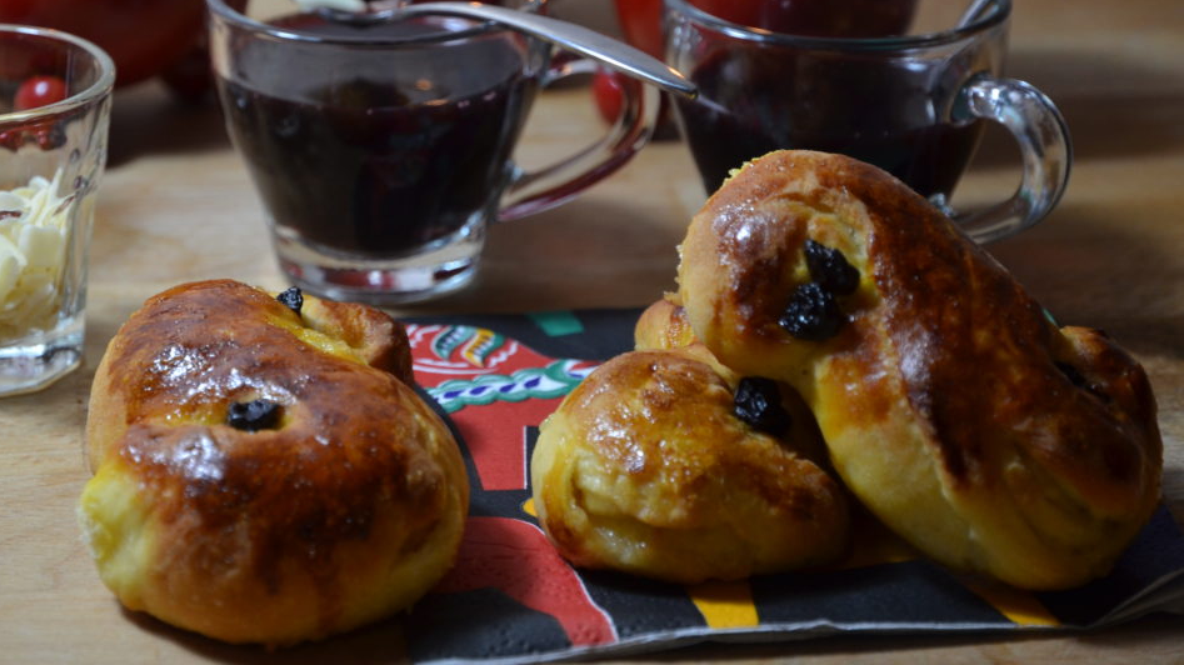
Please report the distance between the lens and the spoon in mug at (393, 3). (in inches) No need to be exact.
18 in
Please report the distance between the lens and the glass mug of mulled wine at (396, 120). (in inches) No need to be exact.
17 in
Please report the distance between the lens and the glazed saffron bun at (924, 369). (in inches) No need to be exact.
14 in
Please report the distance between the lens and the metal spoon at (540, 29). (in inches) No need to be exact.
17 in
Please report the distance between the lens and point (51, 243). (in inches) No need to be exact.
16 in
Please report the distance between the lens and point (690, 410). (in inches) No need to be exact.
14 in
